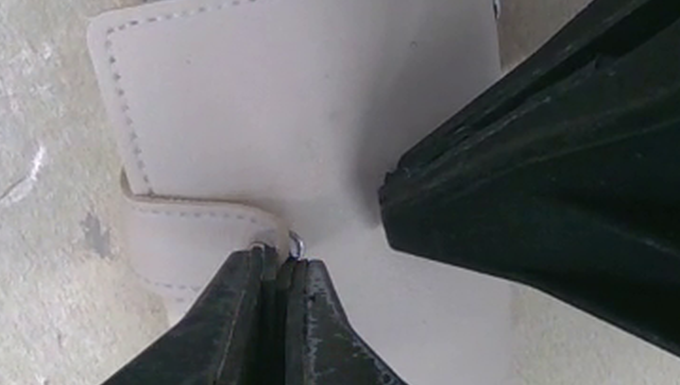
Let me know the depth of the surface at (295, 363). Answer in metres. 0.093 m
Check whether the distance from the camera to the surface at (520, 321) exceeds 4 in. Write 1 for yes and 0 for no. 1
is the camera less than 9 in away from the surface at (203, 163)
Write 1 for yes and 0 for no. 1
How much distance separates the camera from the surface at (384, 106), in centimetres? 15.5 cm
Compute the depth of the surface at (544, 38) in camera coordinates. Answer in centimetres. 18.3 cm
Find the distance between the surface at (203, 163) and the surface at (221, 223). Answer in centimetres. 1.2 cm
